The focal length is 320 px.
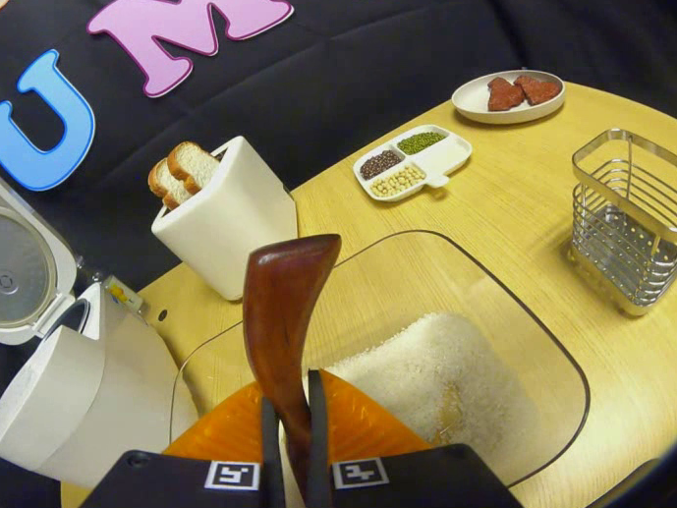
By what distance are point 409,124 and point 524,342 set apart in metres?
0.496

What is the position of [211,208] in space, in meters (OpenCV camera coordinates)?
(-0.140, -0.057, 0.325)

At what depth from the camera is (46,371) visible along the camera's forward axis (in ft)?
0.426

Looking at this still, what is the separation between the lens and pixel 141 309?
22.39 inches

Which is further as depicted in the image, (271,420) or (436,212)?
(436,212)

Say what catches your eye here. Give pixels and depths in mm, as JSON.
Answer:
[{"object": "white rice cooker", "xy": [84, 398], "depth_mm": 148}, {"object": "dark brown wooden spoon", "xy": [282, 321], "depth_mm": 97}]

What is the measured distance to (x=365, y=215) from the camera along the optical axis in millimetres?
415

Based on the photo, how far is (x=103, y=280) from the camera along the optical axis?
1.559 ft

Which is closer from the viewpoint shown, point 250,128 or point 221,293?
point 221,293

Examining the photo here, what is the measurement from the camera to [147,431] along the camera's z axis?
0.180 metres

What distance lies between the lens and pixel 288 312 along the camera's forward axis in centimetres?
9.7

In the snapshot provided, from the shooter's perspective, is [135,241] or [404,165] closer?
[404,165]

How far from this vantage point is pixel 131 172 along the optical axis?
1.806 feet

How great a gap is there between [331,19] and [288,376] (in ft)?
2.286

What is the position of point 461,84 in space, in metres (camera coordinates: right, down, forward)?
(0.324, -0.464, 0.628)

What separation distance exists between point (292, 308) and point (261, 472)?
0.193ft

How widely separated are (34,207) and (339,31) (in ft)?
2.829

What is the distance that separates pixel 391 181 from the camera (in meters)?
0.422
